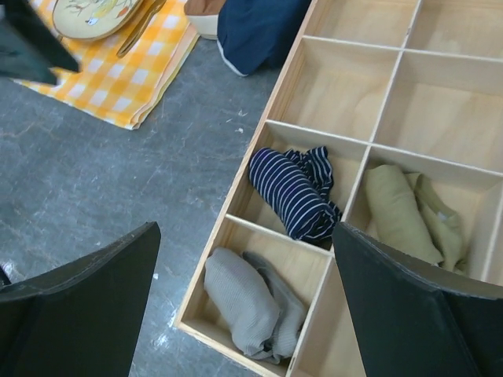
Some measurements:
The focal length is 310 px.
**Say the wooden tray at pixel column 391, row 82 is blown rightward. Does it drift toward the middle or the edge of the image?**
the edge

**After a horizontal flip of this frame, like a selfie preview, where would the wooden tray at pixel column 391, row 82 appear: right or left?**
left

